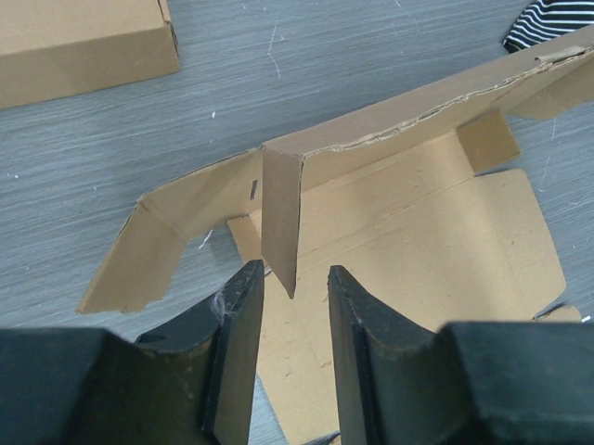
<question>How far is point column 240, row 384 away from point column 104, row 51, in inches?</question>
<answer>12.2 inches</answer>
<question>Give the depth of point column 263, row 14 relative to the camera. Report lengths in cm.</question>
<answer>37.8 centimeters</answer>
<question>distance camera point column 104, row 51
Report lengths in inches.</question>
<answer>11.7 inches</answer>
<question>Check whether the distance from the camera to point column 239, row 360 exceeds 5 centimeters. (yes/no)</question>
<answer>Yes</answer>
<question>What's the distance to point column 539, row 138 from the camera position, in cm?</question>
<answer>43.8 centimeters</answer>
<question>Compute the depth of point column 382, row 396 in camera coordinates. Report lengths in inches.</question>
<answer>2.4 inches</answer>
